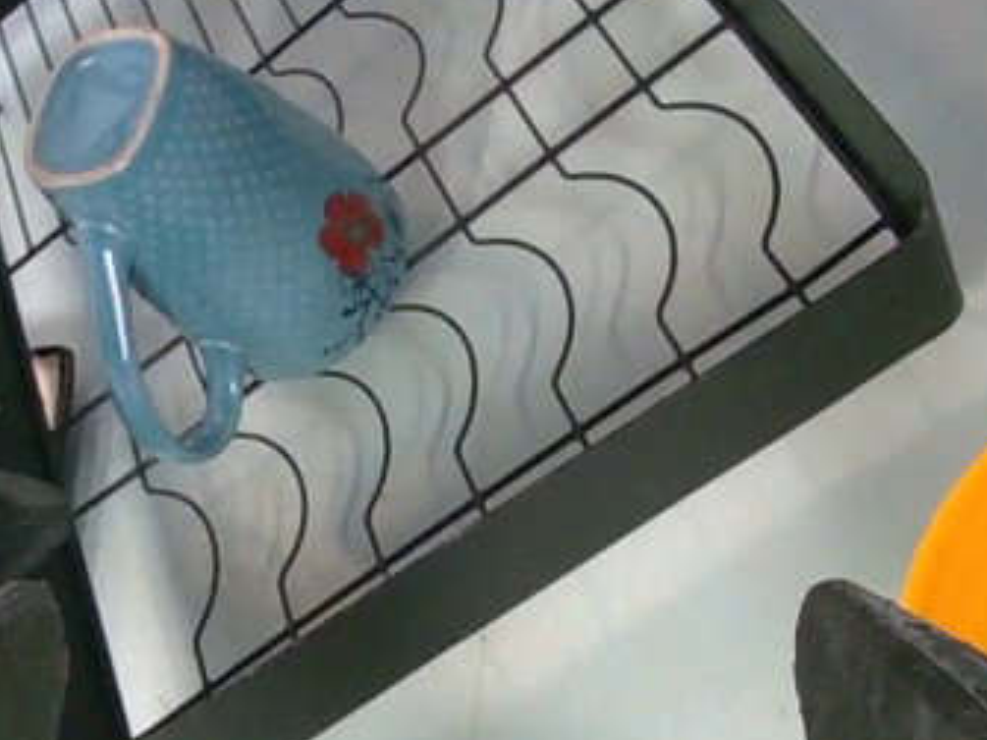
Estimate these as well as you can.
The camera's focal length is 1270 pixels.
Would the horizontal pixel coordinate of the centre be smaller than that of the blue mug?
no
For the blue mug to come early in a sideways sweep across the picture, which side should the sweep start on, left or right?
left
